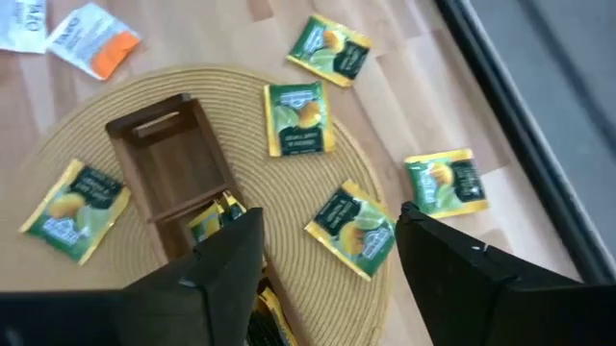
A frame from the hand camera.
Are my fingertips within 10 cm of the green tea sachet seen at (x=446, y=181)? Reply YES or NO. NO
How far am I from the yellow-green tea sachet seen at (x=300, y=131), measured at the fingertips? Answer in cm. approximately 21.3 cm
